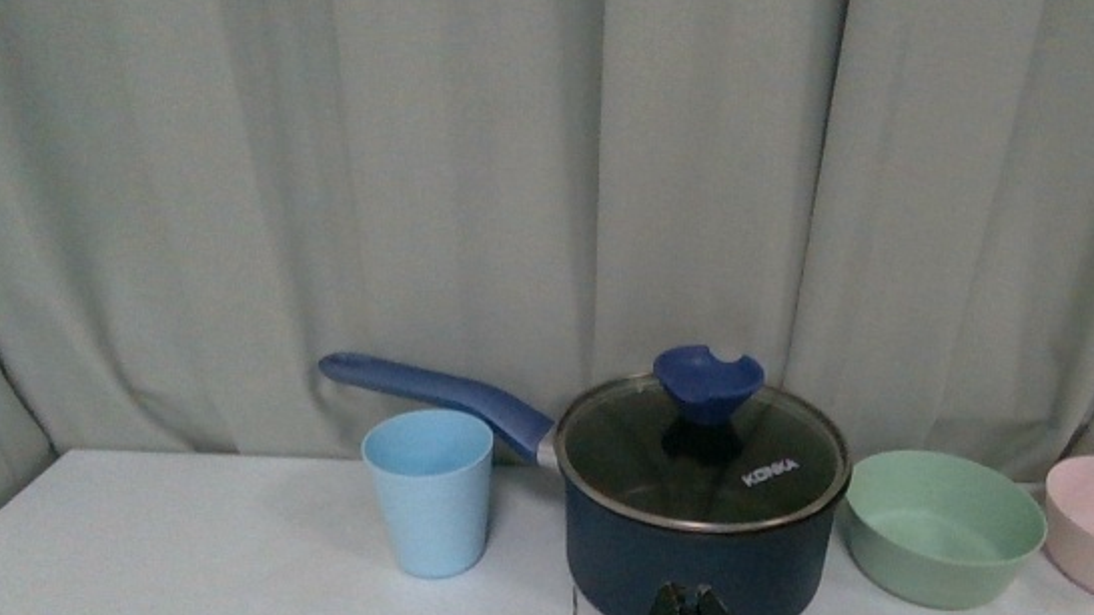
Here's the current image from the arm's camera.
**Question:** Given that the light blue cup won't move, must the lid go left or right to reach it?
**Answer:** Left.

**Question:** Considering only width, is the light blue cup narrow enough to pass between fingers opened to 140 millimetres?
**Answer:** Yes.

